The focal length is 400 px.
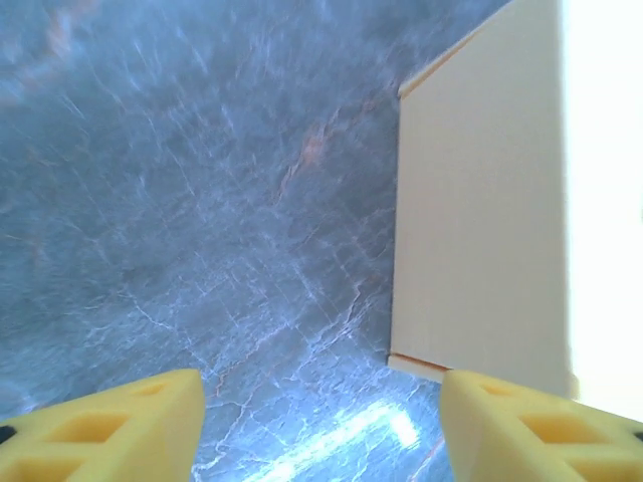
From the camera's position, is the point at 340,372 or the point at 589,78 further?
the point at 340,372

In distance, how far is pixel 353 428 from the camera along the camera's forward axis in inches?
7.51

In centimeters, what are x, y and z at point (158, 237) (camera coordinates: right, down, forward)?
(-6.5, -0.2, 16.3)

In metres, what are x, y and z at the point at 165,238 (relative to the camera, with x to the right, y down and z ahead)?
(-0.063, -0.001, 0.164)

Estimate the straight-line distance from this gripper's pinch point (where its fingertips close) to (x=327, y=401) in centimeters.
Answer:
10.1

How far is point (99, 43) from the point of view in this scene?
161 mm

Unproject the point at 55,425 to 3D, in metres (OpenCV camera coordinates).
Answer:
(-0.044, 0.031, 0.066)

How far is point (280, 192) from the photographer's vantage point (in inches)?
7.40

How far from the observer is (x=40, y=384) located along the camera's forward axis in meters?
0.140

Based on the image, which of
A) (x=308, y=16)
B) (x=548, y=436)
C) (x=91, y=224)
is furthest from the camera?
(x=308, y=16)

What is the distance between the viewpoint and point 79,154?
0.154 metres

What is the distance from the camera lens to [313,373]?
0.185m

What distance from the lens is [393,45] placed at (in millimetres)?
228

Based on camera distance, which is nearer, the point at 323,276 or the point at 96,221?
the point at 96,221

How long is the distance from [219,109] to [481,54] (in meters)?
0.115

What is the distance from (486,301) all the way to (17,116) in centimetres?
18.7

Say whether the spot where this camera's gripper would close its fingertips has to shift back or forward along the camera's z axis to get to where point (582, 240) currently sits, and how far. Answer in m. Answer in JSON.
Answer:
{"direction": "forward", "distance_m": 0.022}

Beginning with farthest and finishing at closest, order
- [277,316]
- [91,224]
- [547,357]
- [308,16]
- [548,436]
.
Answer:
[308,16]
[277,316]
[91,224]
[547,357]
[548,436]

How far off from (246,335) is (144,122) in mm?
101

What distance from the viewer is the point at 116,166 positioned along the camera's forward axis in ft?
0.521

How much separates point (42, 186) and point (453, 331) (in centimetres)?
16.9

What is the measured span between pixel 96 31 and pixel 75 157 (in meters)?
0.054

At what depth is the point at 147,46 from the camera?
16.9 cm

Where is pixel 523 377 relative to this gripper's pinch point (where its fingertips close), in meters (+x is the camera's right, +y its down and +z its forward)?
(0.065, 0.008, 0.031)

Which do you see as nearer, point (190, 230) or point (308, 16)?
point (190, 230)

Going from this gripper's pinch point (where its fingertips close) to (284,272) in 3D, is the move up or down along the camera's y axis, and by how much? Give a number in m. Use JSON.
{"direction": "up", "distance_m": 0.020}

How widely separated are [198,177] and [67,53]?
2.70 inches
